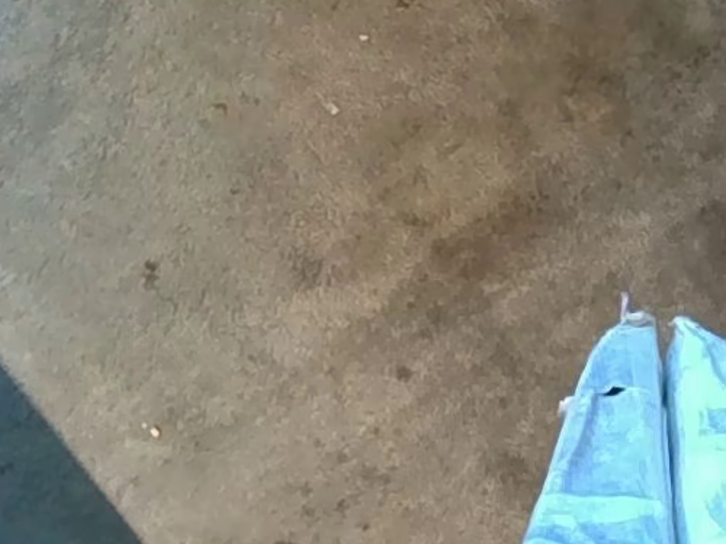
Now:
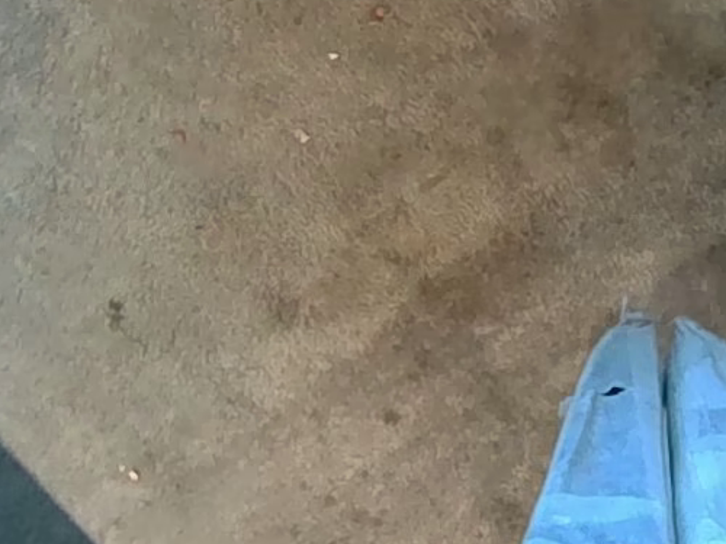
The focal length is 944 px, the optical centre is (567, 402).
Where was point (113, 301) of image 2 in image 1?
[149, 261]
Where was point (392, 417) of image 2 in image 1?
[404, 373]
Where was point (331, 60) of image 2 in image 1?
[362, 41]
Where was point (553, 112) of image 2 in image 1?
[559, 87]
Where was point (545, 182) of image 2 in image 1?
[551, 150]
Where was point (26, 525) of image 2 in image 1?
[47, 484]
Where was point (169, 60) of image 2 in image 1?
[216, 41]
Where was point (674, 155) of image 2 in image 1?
[667, 126]
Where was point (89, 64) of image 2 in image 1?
[145, 45]
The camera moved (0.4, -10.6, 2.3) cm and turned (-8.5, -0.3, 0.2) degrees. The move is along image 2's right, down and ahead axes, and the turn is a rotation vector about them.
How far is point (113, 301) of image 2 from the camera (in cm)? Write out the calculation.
In image 1: (149, 261)
Lens distortion: small
With the camera's turn undone = (149, 261) rotated by (8.5, 0.3, -0.2) degrees = (140, 116)
Disparity in y = 116 - 301 = -185 px
Pixels from centre = 116 - 402 = -286 px
Depth = (focal length × move down - pixels from centre × move ahead) / disparity = (944 × (-10.6) - (-286) × 2.3) / (-185) = (-10006.4 - (-657.8)) / (-185) = -9348.6 / (-185) = 50.5 cm
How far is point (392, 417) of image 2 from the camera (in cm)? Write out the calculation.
In image 1: (404, 373)
Lens distortion: small
With the camera's turn undone = (404, 373) rotated by (8.5, 0.3, -0.2) degrees = (406, 232)
Disparity in y = 232 - 417 = -185 px
Pixels from centre = 232 - 402 = -170 px
Depth = (focal length × move down - pixels from centre × move ahead) / disparity = (944 × (-10.6) - (-170) × 2.3) / (-185) = (-10006.4 - (-391)) / (-185) = -9615.4 / (-185) = 52.0 cm
